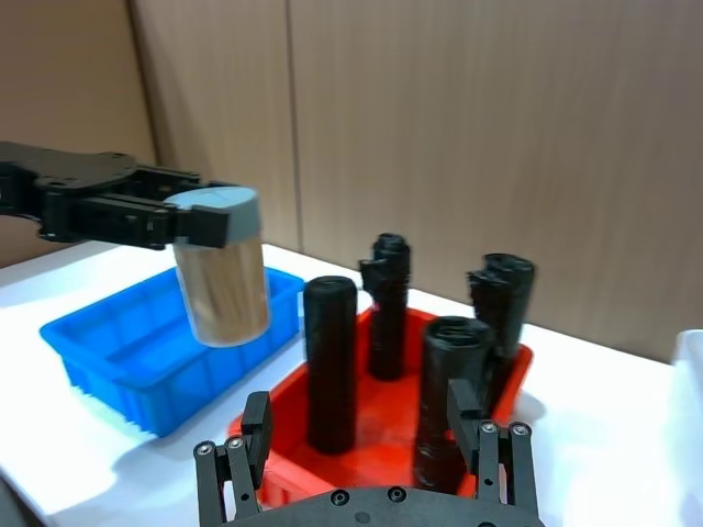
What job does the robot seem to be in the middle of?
Moving a container with a gripper
Depth reading at the point at 444,298? (in m) Number only.
0.646
Which one is closer to the lens, the point at 48,36 or the held jar @ 224,270, in this image?
held jar @ 224,270
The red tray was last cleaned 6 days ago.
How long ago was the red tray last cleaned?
6 days ago
what is distance between the held jar @ 224,270 and the point at 67,368
(in m) Number only.
0.336
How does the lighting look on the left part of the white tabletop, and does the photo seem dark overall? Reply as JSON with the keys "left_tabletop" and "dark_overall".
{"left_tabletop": "very bright, washed out", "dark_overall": false}
From this vantage point, how far off is the point at 67,368? (in m) Number only.
0.448
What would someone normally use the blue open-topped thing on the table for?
Holding or sorting small items
